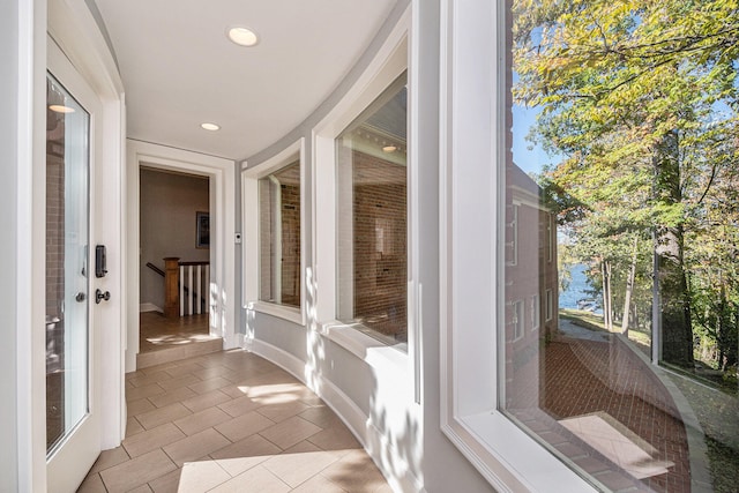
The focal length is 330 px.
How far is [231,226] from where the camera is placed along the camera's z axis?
4117 mm

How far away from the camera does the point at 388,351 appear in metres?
1.91

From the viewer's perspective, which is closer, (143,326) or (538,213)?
(538,213)

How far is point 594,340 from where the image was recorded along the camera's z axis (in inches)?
37.8

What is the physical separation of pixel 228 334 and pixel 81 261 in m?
2.50

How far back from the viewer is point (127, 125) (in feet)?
10.1

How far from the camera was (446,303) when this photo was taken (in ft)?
4.10

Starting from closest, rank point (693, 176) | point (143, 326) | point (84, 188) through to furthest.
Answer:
1. point (693, 176)
2. point (84, 188)
3. point (143, 326)

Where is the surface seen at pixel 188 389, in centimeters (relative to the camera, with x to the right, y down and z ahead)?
(-160, 127, 293)

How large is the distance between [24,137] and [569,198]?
5.63 ft

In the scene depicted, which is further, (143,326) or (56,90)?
(143,326)

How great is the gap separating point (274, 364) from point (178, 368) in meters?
0.97

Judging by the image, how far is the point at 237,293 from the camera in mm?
4168

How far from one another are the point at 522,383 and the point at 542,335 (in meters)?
0.21

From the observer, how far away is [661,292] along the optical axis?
77 cm

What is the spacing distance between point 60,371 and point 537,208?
7.56 feet

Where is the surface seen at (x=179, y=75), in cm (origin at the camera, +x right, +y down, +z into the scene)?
(-128, -115, 222)

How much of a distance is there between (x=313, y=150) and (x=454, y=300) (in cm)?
198

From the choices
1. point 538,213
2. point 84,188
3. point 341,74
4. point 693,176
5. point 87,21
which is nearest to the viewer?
point 693,176

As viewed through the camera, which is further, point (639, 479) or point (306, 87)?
point (306, 87)

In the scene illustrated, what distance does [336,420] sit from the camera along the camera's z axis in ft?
7.72

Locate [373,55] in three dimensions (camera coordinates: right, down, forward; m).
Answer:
(0.02, -1.07, 1.86)

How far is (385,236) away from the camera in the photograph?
2186 mm
